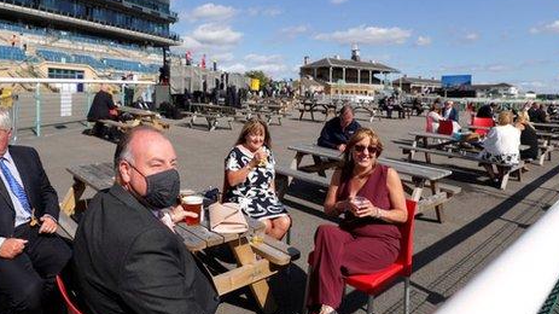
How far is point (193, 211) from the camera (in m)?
3.10
